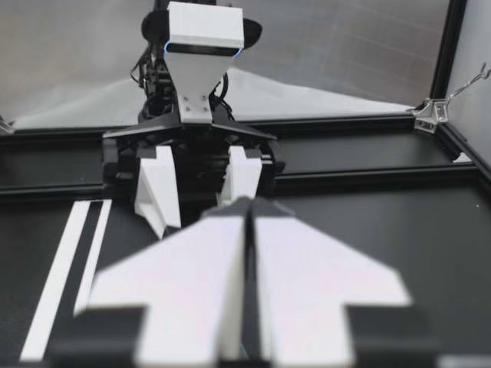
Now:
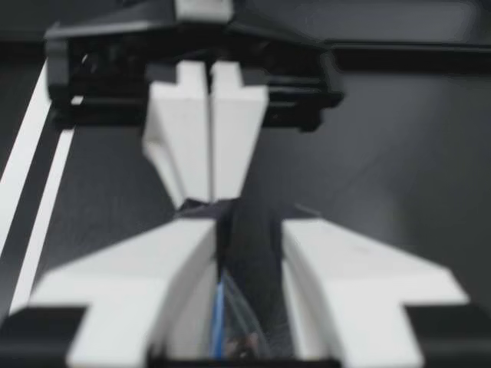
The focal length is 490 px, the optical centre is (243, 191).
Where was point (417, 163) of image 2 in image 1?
[376, 250]
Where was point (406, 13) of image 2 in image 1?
[360, 143]
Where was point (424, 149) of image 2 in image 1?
[381, 239]
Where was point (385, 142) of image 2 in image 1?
[350, 236]
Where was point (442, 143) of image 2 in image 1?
[395, 234]
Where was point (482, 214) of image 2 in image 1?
[431, 283]
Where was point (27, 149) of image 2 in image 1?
[69, 261]
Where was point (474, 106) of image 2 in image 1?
[419, 205]
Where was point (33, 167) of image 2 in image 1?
[74, 274]
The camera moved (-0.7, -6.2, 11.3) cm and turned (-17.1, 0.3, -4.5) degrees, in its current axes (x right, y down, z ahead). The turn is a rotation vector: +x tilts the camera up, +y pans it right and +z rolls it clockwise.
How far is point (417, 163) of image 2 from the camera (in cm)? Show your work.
In image 1: (376, 250)
Lens distortion: small
Corrected for the turn = (376, 250) rotated by (17.1, -0.3, 4.5) degrees = (375, 113)
Disparity in y = 113 - 163 = -50 px
Pixels from centre = 113 - 191 = -78 px
Depth = (focal length · move down - pixels from centre · move ahead) / disparity = (490 · (-6.2) - (-78) · 11.3) / (-50) = (-3038 - (-881.4)) / (-50) = -2156.6 / (-50) = 43.1 cm
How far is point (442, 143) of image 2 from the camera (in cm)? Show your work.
In image 1: (395, 234)
Lens distortion: small
Corrected for the turn = (395, 234) rotated by (17.1, -0.3, 4.5) degrees = (396, 98)
Disparity in x = 396 - 442 = -46 px
Pixels from centre = 396 - 243 = 153 px
Depth = (focal length · move right - pixels from centre · move ahead) / disparity = (490 · (-0.7) - 153 · 11.3) / (-46) = (-343 - 1728.9) / (-46) = -2071.9 / (-46) = 45.0 cm
